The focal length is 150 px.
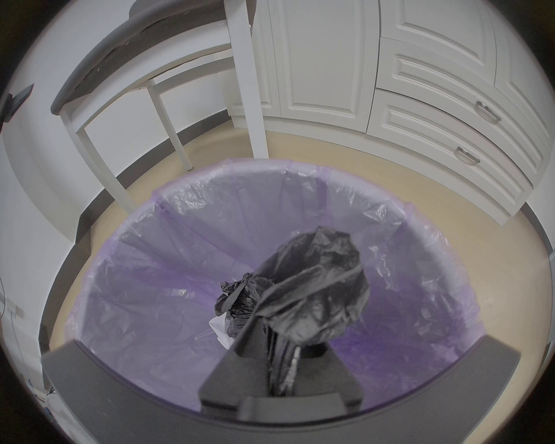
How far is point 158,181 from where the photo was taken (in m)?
0.594

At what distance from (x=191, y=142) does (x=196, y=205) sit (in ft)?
3.340

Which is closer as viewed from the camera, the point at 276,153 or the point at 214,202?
the point at 214,202

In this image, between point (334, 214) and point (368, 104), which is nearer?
point (334, 214)

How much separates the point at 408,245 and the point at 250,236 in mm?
114

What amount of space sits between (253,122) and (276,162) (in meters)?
0.147

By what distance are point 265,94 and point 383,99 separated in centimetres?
51.7

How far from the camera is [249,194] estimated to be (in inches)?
4.28

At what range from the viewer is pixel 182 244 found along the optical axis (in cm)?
11.5

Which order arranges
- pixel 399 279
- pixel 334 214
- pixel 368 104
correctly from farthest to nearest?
pixel 368 104 → pixel 334 214 → pixel 399 279

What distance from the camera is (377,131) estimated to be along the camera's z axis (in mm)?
452

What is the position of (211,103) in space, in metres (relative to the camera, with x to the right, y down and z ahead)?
(-0.466, -0.837, 0.828)

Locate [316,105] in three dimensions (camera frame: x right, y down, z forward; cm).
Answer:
(16.1, -48.2, 51.4)

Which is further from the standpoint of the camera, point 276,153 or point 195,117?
point 195,117

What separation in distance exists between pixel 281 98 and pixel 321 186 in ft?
2.362

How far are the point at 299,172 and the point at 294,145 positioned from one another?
0.619 metres

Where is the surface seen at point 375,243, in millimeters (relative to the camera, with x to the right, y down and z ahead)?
(55, 12, 75)

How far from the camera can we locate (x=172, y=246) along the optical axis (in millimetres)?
110

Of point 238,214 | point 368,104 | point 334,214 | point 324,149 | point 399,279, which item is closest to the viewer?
point 399,279

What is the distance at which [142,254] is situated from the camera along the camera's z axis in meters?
0.094

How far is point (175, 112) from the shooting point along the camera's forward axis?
0.678 m

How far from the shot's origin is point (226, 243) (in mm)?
134

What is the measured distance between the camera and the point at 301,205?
102 mm
